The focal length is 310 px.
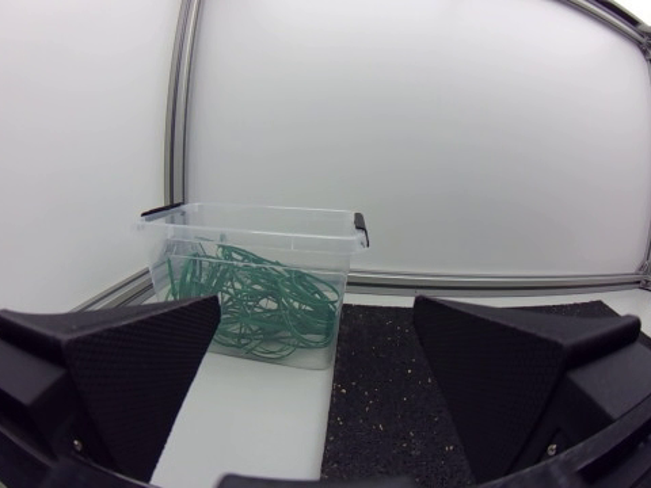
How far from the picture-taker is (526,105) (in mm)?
523

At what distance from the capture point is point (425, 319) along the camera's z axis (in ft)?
0.327

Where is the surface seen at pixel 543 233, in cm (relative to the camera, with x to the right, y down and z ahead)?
(51.3, -1.4, 59.3)

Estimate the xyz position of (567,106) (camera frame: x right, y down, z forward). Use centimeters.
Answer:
(58.4, -31.1, 50.8)

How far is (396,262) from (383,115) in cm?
30.3

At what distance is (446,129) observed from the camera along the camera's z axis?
22.00 inches

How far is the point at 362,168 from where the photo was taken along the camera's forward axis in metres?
0.596

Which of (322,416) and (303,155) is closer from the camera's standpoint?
(322,416)

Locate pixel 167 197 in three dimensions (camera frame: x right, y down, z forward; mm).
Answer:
(-341, -97, 597)

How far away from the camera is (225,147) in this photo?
606mm

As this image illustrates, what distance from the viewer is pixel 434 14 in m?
0.490

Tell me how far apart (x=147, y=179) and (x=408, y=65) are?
0.575 meters

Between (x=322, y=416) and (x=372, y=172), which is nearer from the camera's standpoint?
(x=322, y=416)

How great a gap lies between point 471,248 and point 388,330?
305 mm

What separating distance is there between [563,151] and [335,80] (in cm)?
55.4

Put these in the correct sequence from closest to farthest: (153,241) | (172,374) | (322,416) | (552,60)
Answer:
(172,374) < (322,416) < (153,241) < (552,60)

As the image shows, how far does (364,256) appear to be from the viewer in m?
0.642

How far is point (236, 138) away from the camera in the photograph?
600mm

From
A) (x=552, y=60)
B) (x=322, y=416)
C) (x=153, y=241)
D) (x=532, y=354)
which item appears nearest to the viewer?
(x=532, y=354)

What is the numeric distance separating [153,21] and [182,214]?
0.410 meters

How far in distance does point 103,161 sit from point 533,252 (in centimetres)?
89.1

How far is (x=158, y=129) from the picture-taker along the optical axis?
1.748 ft

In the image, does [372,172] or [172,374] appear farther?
[372,172]
